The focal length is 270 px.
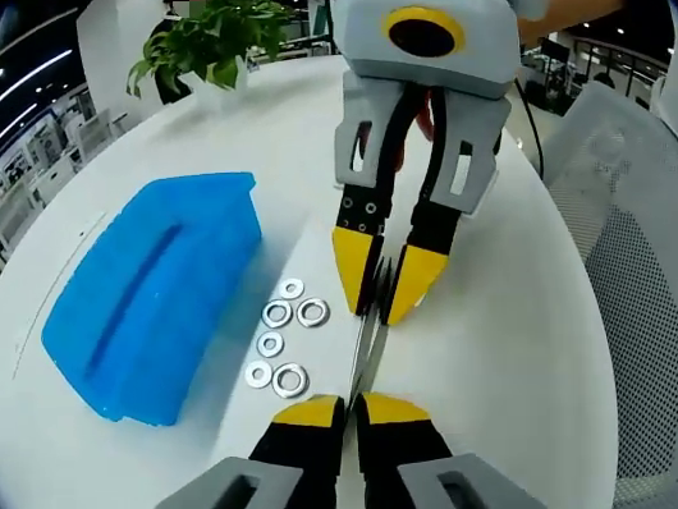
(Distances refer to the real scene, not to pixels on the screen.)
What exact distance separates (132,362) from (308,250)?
0.133 meters

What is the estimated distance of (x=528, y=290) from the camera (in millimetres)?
147

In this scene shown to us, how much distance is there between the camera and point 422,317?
144 mm

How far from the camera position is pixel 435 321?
0.141 metres

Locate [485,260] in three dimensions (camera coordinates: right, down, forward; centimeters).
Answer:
(10.1, 0.3, 16.8)

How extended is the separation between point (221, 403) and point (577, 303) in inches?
9.34

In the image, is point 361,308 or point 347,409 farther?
point 361,308

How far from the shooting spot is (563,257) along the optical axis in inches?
6.42

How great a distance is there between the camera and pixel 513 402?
10.2cm

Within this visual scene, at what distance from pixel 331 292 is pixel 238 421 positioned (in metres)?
0.092

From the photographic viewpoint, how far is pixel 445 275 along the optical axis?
163mm

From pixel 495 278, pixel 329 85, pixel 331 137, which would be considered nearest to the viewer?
pixel 495 278

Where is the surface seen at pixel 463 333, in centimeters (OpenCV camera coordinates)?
(6.9, 4.3, 13.4)

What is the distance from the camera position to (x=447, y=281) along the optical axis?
0.522ft

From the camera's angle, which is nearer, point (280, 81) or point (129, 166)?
point (129, 166)

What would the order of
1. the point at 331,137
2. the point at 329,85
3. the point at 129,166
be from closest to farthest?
the point at 331,137 → the point at 129,166 → the point at 329,85

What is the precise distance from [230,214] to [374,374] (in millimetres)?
122

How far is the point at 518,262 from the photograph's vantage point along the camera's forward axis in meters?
0.164

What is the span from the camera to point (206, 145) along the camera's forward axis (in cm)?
37.3

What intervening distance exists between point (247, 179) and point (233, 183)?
0.014m

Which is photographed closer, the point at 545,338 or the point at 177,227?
the point at 545,338

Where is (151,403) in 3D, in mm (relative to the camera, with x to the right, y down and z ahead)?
(-91, 69, 91)

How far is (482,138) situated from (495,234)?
106 mm
